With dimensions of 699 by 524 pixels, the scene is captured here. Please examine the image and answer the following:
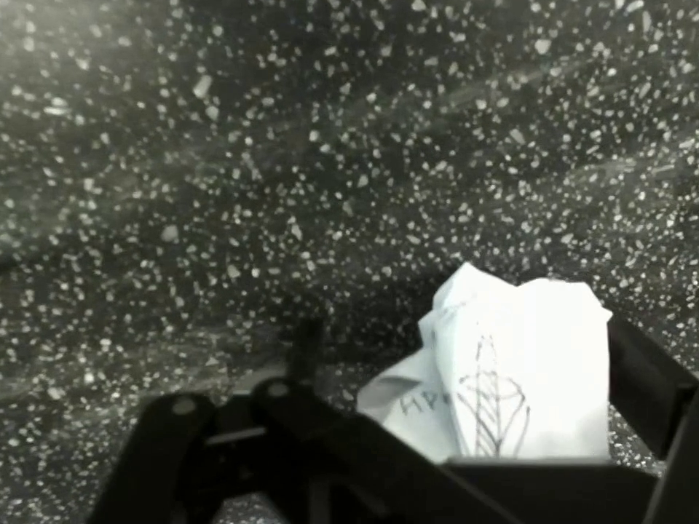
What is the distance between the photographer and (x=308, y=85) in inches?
5.01

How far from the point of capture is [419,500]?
0.077m

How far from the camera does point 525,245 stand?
0.507 feet

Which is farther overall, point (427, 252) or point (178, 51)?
point (427, 252)

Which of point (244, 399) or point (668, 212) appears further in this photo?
point (668, 212)

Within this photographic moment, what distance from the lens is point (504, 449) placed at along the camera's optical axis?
0.421 feet

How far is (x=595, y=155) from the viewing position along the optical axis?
0.470 feet

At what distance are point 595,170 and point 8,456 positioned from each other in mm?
198

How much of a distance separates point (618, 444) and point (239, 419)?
159 millimetres

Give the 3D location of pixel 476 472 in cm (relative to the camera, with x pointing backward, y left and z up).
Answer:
(-9.2, -2.2, -3.7)

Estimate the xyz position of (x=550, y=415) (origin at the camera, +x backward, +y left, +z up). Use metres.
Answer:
(-0.130, -0.049, -0.038)

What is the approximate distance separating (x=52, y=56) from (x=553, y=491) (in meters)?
0.133

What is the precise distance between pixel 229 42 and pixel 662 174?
0.121 metres

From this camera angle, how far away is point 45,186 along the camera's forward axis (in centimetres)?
13.3

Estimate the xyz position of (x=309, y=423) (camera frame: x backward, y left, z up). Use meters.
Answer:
(-0.100, 0.008, -0.030)

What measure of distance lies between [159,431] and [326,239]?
67 mm

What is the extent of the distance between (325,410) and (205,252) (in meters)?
0.061

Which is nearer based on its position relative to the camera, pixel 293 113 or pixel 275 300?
pixel 293 113

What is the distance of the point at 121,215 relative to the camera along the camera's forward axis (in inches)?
5.44

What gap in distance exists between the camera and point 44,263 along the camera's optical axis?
14.2cm

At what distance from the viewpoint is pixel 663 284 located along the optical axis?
16.7cm
